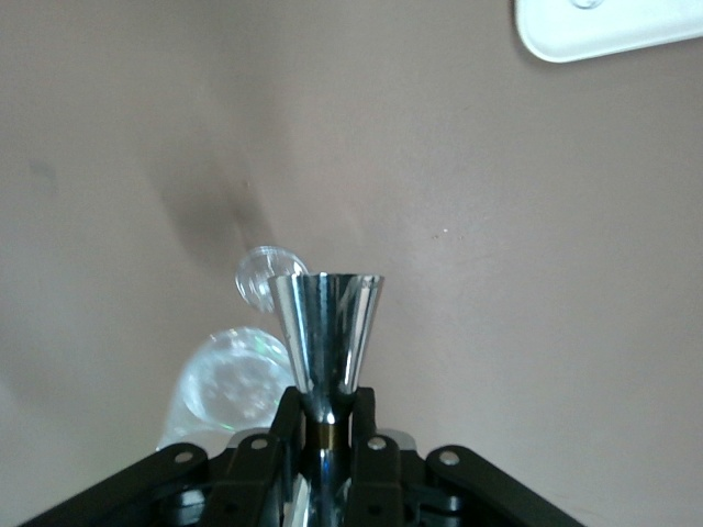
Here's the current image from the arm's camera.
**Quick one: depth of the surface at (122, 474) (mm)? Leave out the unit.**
103

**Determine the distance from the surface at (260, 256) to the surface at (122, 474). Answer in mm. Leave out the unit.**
292

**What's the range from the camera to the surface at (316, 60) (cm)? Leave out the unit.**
30.8

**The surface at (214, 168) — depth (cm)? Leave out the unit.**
34.8

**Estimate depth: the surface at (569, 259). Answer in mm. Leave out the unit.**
389

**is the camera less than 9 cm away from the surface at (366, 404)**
No.

